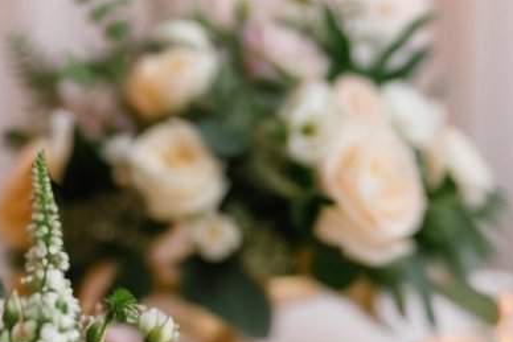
| the surface at x=172, y=159 z-depth | 2.18 meters |
| sensor-to-background floral arrangement seen at x=254, y=157 distance | 2.17 meters |
| real distance the surface at x=443, y=248 to the background floral arrangement seen at x=254, y=157 | 0.17 meters |
| distance from camera to the surface at x=443, y=248 | 2.24 meters |
